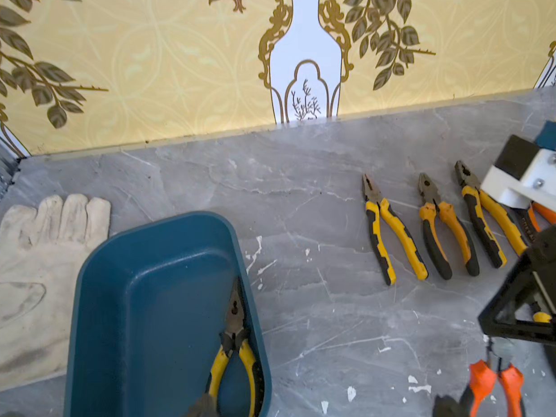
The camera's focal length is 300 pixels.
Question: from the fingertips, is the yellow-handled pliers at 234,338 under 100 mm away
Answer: No

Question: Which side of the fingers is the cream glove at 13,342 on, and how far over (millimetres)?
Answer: 342 mm left

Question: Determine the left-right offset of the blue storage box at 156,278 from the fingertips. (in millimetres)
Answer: 200 mm left

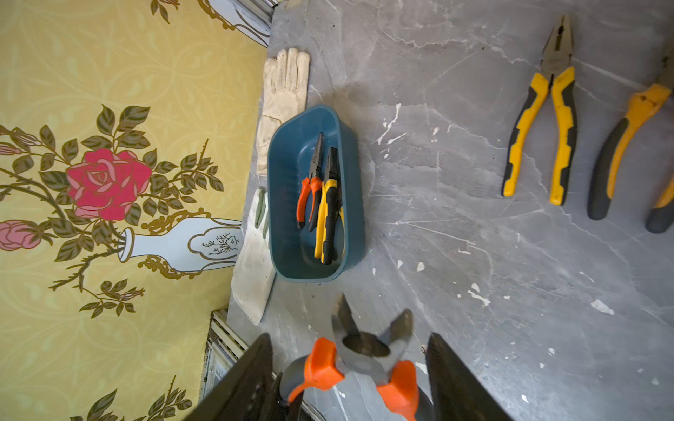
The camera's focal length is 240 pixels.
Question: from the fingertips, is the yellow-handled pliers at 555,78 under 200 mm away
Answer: No

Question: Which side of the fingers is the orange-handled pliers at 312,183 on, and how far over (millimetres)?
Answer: 56 mm left

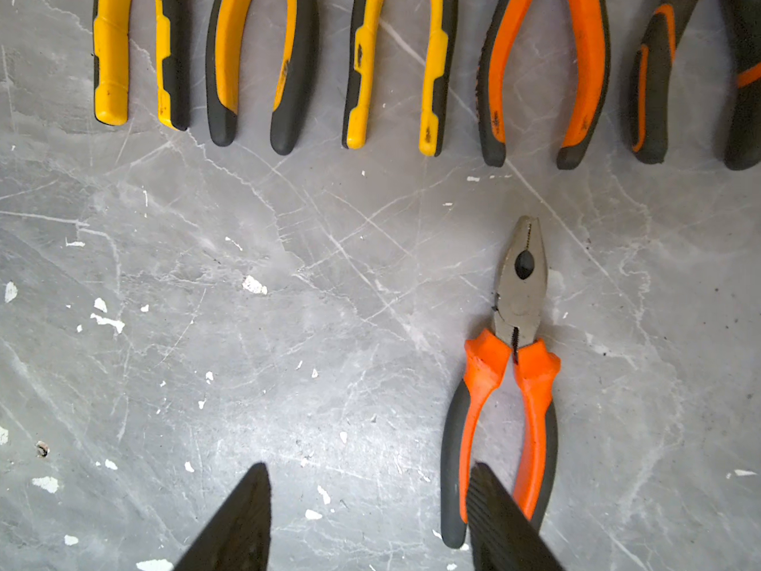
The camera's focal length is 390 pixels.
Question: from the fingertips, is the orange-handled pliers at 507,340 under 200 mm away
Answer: Yes

